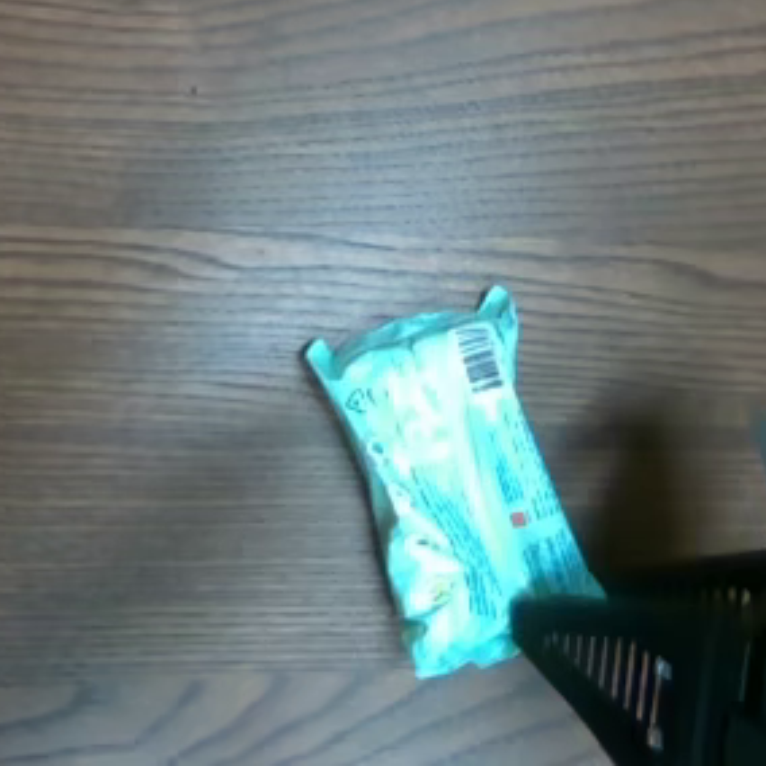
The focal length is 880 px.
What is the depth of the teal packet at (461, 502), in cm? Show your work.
Real span ≈ 12.6 cm
Edge pixels: (406, 319), (508, 657)
Apparent span = √((508 − 406)² + (657 − 319)²) = 353 px
Depth = focal length × real span / apparent span = 880 × 12.6 / 353 = 31.4 cm
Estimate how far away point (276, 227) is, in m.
0.331
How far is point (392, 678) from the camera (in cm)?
32.8
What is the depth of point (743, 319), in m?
0.365
